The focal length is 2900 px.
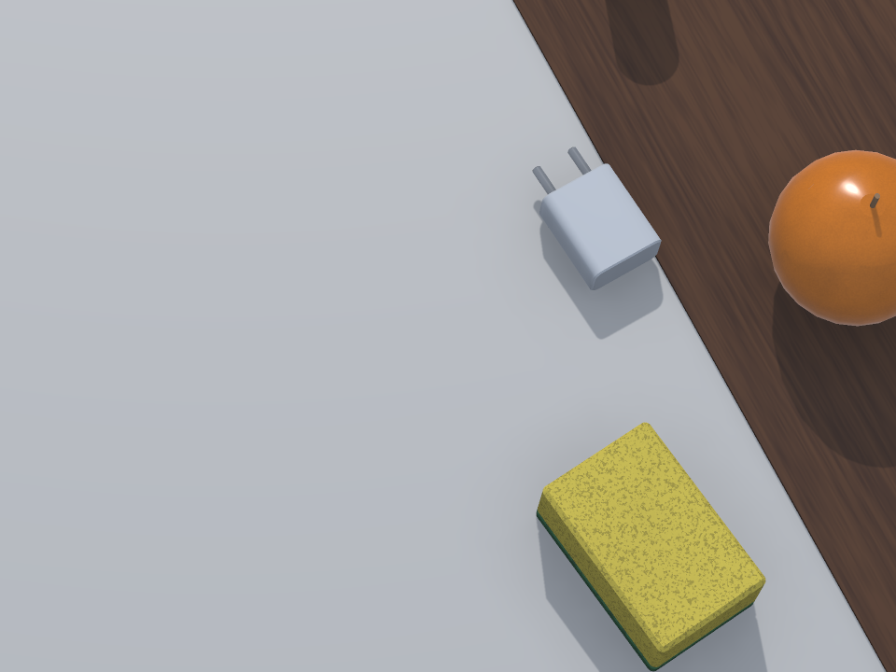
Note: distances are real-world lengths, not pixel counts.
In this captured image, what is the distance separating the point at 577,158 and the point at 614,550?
7.57 inches

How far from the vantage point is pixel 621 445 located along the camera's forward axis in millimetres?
1243

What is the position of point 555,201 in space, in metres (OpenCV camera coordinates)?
(0.048, -0.060, 1.296)

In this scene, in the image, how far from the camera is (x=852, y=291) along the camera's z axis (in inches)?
49.31

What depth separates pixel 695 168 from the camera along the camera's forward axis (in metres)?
1.329

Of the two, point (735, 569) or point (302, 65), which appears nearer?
point (735, 569)

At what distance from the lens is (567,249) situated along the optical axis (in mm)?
1300

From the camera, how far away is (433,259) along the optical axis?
4.286 ft

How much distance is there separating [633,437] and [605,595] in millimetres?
68

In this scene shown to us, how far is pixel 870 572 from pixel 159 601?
1.011ft

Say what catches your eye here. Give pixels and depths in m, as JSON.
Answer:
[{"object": "plug", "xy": [597, 223], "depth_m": 1.293}]

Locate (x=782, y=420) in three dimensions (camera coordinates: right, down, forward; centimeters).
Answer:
(14.8, 3.7, 128.7)

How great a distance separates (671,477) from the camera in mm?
1239

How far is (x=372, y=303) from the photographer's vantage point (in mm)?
1297

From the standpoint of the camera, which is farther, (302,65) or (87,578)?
(302,65)

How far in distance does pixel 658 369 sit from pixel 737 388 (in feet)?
0.119

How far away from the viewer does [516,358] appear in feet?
4.237
